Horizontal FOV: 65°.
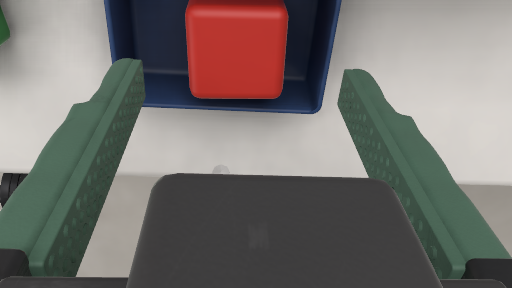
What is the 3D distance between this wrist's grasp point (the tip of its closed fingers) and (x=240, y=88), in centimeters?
5.3

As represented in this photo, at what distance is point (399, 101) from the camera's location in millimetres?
293

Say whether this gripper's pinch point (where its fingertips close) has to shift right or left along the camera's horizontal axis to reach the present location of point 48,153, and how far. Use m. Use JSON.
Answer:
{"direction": "left", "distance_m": 0.048}

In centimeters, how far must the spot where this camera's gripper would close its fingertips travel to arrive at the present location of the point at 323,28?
8.8

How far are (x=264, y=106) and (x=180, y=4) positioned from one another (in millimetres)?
80

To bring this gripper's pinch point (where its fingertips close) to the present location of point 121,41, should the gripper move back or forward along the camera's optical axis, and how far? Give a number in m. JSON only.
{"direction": "forward", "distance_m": 0.060}

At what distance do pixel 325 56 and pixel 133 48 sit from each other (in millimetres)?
121

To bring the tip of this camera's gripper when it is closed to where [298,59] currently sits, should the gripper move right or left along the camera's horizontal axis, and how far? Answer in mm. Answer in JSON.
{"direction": "right", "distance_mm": 33}

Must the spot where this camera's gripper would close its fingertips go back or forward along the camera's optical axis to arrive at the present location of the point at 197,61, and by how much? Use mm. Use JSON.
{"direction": "forward", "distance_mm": 43}

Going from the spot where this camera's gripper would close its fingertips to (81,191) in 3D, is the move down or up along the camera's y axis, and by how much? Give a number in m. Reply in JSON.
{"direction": "down", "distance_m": 0.037}

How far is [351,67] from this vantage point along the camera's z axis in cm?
27.6

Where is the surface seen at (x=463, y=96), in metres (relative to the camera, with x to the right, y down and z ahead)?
(0.151, -0.034, 0.293)

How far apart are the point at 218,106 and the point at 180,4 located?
6.7 cm

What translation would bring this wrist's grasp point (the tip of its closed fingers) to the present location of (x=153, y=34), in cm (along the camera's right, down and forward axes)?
(-6.0, -4.4, 8.7)

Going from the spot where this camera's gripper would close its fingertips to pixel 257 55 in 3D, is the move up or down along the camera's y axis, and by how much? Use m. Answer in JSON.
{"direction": "up", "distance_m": 0.021}

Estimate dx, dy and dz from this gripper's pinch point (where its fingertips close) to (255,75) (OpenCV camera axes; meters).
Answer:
(0.005, -0.011, 0.049)

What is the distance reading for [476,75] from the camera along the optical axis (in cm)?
28.4

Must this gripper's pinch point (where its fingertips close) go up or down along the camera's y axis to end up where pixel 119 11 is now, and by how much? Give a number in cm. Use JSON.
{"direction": "up", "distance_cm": 4.7}

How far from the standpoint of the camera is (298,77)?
27.5 centimetres

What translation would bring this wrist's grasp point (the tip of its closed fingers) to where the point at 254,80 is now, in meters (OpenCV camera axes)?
(0.004, -0.009, 0.050)
